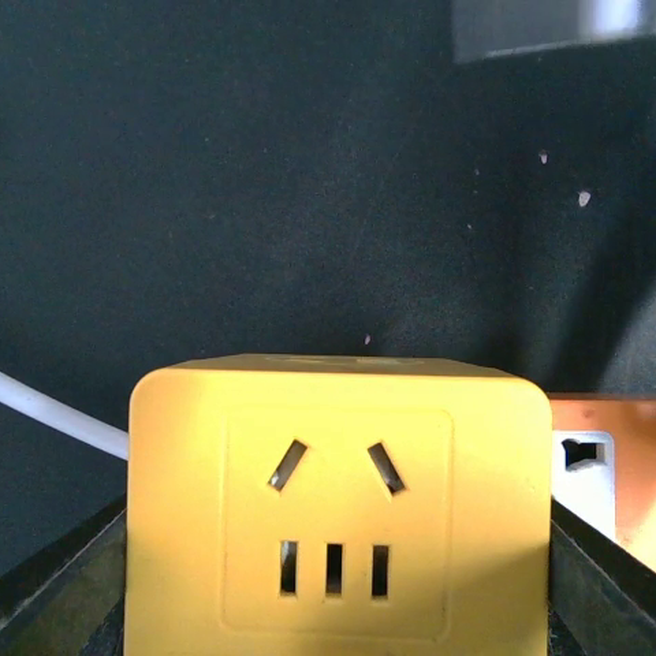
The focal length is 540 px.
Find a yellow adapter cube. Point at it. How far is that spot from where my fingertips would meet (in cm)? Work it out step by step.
Where the fingertips would meet: pixel (335, 517), depth ≈ 9.6 cm
Yellow adapter cube: pixel (325, 506), depth ≈ 7.2 cm
Ahead = object depth - fingertip depth = 7.2 - 9.6 = -2.4 cm
Right of the fingertips ≈ -0.1 cm
Down from the fingertips ≈ -1.0 cm
Straight-line distance = √(ahead² + right² + down²) = √((-2.4)² + (-0.1)² + (-1.0)²) = 2.6 cm
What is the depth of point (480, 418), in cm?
7.2
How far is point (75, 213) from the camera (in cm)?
16.8
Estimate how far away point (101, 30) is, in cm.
17.0
